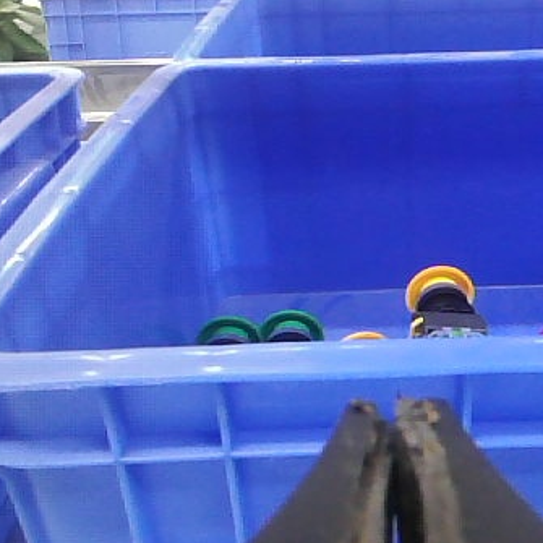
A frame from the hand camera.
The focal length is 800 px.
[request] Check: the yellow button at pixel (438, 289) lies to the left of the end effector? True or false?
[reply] false
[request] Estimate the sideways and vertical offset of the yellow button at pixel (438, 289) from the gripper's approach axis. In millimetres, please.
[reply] Right: 31 millimetres; down: 86 millimetres.
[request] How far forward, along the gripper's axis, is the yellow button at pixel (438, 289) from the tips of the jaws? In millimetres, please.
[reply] Roughly 304 millimetres.
